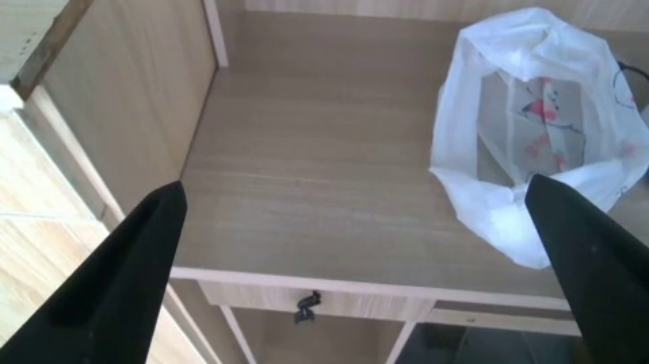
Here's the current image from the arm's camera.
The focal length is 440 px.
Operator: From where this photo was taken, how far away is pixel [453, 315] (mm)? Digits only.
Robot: 562
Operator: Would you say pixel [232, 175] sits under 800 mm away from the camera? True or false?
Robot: true
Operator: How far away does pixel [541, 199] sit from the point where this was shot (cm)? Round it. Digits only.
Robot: 12
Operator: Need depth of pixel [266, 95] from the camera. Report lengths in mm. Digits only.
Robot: 631
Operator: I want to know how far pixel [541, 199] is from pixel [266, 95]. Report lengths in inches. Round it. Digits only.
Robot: 21
